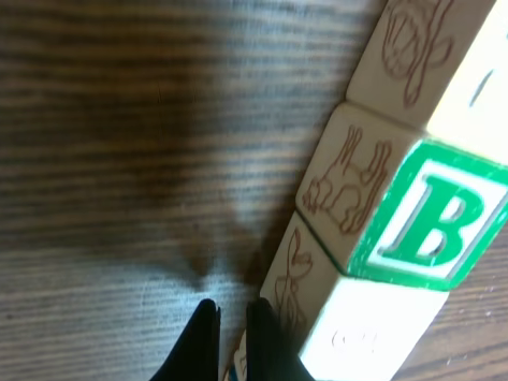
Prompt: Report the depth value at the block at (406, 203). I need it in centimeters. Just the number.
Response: 6.4

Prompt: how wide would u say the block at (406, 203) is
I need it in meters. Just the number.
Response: 0.030

